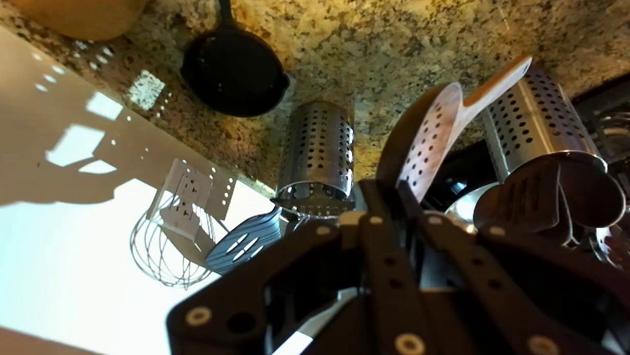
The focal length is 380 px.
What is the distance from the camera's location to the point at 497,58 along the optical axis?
21.56 inches

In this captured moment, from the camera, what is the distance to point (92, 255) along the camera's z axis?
0.439 m

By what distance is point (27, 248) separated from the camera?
0.391 meters

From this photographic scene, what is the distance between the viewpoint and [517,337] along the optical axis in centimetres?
7.0

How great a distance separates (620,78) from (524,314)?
0.660 metres

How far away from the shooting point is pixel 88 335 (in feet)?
1.361

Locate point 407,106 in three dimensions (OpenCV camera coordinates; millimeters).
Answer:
(155, -119, 628)

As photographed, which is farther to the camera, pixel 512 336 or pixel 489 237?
pixel 489 237

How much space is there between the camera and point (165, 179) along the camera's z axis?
1.817 feet

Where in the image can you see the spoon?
(432, 134)

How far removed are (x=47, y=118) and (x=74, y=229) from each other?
137mm

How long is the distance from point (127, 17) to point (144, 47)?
123mm

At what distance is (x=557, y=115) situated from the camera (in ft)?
1.597

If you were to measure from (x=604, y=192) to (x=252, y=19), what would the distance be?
0.506 m

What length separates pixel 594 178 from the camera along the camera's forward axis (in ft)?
1.507

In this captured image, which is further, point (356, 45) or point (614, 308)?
point (356, 45)

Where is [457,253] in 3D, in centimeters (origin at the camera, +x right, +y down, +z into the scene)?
(3.8, 2.0, 10.0)

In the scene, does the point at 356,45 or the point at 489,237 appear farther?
the point at 356,45
